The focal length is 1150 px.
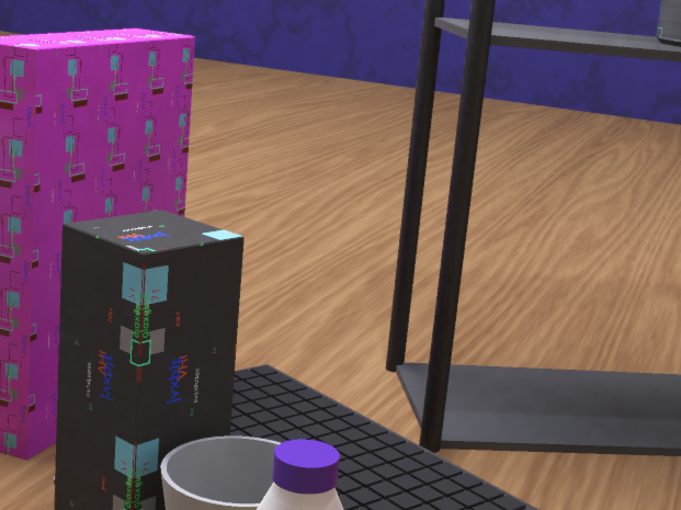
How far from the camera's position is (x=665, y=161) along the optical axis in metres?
2.294

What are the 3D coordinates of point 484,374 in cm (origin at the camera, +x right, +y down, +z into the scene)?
(12.6, 10.4, 100.6)

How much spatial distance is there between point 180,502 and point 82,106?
0.300m

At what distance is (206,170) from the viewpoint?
1786 mm

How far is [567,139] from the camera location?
8.064 ft

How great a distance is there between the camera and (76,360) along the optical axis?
2.158ft

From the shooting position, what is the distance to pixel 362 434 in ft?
2.736

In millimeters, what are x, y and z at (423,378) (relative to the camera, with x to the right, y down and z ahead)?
(71, 106, 983)

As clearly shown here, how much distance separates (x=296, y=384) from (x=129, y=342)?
31.0cm

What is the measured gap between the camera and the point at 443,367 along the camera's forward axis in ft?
2.748

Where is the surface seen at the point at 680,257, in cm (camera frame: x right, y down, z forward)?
(45.1, 0.3, 152.4)

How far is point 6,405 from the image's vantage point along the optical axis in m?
0.782

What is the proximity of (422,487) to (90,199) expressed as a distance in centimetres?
30.0

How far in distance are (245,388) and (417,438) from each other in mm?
139

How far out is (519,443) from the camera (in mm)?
870

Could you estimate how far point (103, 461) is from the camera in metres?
0.654
